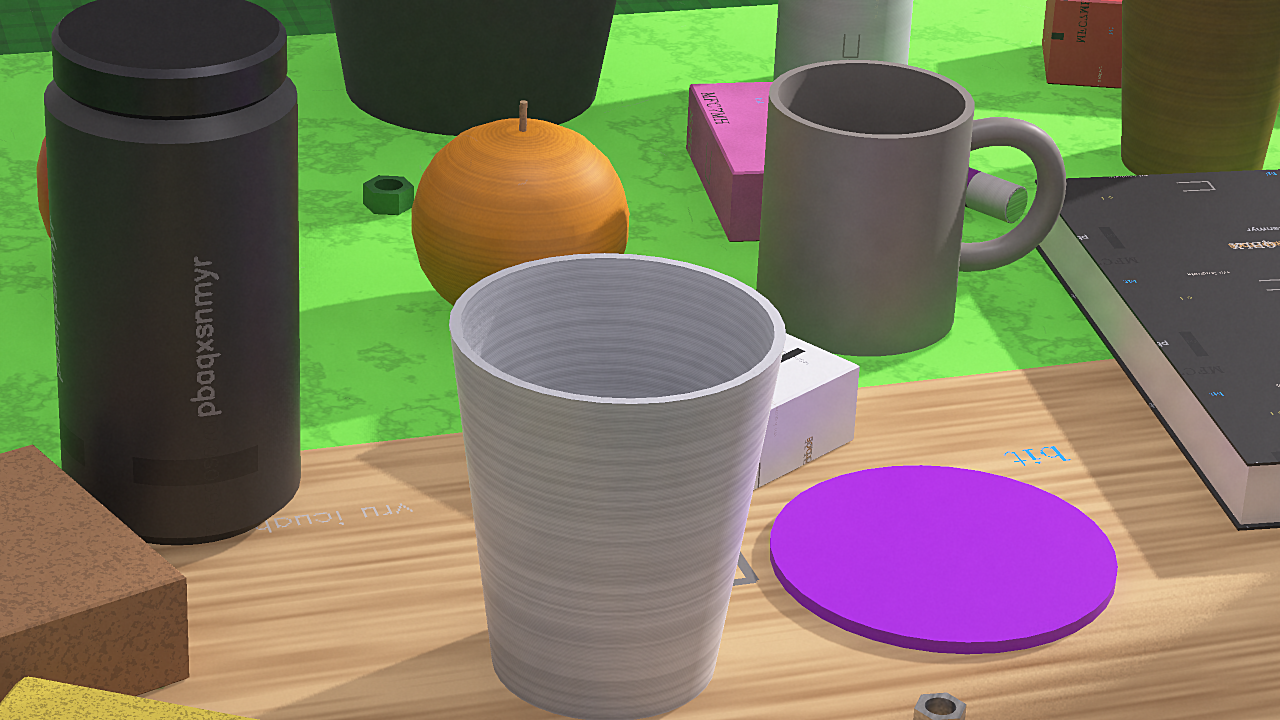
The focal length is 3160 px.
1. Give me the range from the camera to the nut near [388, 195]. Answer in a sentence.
That's 1141 mm.
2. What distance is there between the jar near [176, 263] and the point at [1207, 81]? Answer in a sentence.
It comes to 451 mm.
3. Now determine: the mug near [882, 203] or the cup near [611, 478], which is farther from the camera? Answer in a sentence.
The farther one is the mug.
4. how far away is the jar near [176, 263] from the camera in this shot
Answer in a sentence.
I'd say 881 mm.
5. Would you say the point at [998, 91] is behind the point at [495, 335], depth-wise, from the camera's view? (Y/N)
Y
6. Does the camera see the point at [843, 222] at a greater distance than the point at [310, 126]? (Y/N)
N
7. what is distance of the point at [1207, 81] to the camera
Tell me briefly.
1169 mm.
